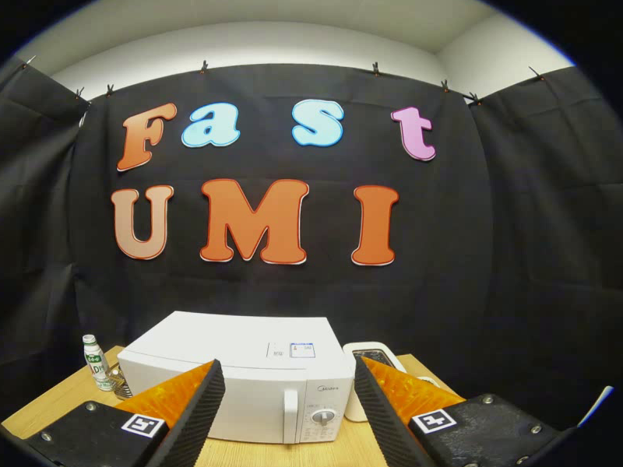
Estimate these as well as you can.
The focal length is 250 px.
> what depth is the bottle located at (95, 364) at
36.6 centimeters
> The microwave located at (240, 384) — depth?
29.7 centimeters
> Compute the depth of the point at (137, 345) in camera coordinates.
32.9 centimeters
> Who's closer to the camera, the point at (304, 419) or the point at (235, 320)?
The point at (304, 419)
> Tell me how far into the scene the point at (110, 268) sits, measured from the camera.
75.1 centimeters
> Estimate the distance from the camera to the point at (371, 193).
83.2 centimeters
